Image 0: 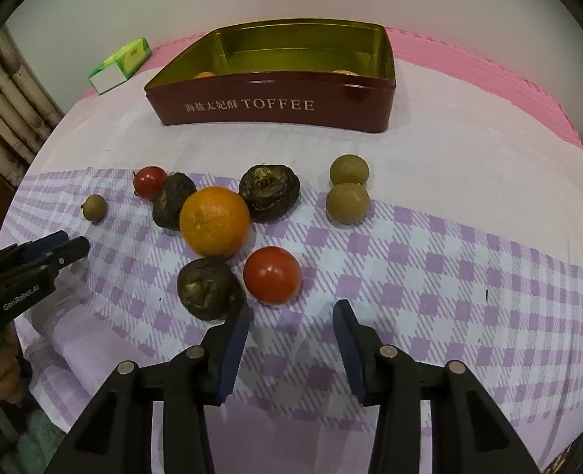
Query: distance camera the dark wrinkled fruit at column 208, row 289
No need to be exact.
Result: 12 cm
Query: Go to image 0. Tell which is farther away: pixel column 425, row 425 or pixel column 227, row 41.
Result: Pixel column 227, row 41
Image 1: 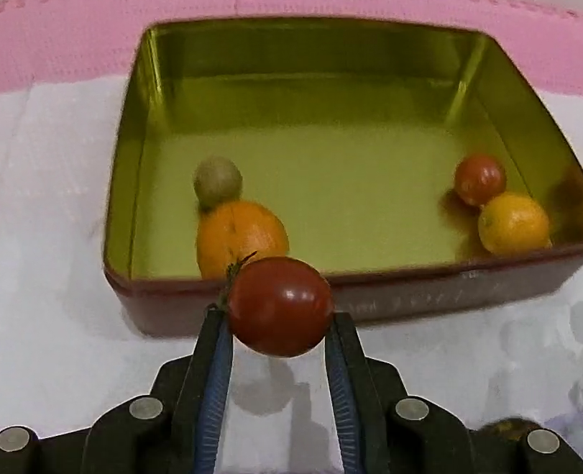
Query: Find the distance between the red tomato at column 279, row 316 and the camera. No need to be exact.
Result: 11 cm
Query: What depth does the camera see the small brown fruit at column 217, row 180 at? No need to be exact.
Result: 21 cm
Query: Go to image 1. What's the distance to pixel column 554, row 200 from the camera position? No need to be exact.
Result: 23 cm
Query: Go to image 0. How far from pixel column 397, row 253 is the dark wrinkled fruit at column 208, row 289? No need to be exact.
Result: 11 cm
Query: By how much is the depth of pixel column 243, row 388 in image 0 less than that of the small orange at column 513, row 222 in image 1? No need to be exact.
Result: 9 cm
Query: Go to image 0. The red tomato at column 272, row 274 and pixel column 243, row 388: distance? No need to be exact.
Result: 7 cm
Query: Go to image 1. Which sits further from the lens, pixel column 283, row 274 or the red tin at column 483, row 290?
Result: The red tin at column 483, row 290
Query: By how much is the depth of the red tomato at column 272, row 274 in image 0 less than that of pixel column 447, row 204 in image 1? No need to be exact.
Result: 13 cm
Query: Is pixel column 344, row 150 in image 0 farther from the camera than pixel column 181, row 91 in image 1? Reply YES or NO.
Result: NO
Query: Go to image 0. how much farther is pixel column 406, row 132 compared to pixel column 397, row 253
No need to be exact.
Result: 4 cm
